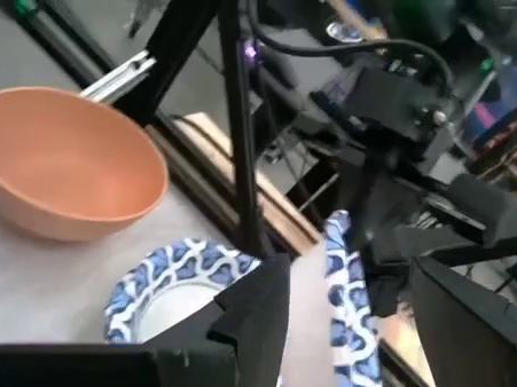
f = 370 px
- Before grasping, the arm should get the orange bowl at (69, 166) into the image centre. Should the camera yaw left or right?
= left
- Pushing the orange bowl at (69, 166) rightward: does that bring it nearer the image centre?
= yes
